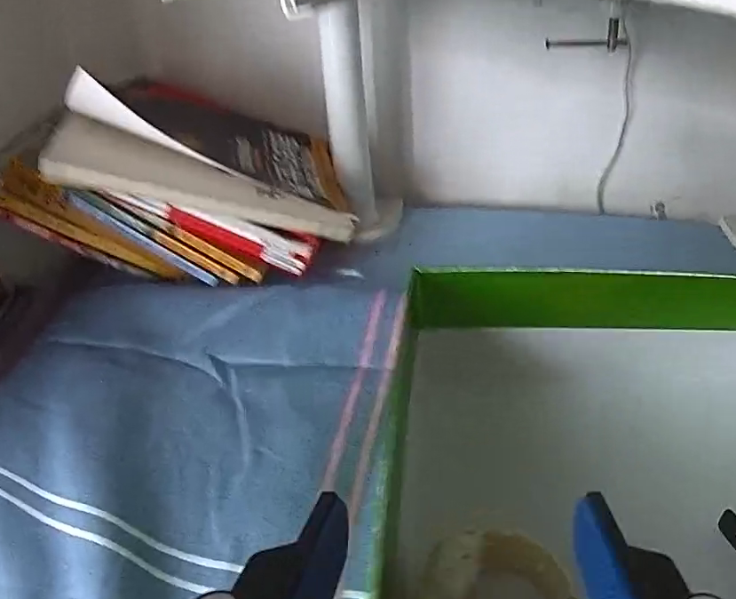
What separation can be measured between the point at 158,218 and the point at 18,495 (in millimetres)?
204

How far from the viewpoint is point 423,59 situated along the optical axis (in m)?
0.419

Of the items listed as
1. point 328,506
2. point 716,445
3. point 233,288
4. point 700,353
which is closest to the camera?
point 328,506

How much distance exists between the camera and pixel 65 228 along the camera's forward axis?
0.384m

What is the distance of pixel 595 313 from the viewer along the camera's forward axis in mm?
244

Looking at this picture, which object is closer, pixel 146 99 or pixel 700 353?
pixel 700 353

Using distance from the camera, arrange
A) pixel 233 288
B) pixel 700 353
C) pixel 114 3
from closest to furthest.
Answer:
pixel 700 353 < pixel 233 288 < pixel 114 3

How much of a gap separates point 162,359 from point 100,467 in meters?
0.088

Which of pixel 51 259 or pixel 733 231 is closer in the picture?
pixel 733 231

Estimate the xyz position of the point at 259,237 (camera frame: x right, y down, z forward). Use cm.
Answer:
(-7.4, -4.2, 36.5)

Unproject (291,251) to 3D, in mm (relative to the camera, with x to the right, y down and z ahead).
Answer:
(-52, -33, 369)

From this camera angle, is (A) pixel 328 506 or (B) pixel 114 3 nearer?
(A) pixel 328 506

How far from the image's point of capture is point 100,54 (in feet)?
1.474

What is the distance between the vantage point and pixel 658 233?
0.417 m

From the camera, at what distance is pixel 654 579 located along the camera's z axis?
72 mm

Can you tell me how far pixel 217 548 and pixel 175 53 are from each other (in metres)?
0.416

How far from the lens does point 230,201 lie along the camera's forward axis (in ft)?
1.105

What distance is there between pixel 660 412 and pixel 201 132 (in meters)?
0.357

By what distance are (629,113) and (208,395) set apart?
1.272 feet

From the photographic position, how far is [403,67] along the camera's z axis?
42.7 cm

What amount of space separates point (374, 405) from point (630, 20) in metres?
0.350

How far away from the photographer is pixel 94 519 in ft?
0.769

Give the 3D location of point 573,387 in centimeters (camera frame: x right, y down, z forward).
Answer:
(10.7, 4.5, 26.8)
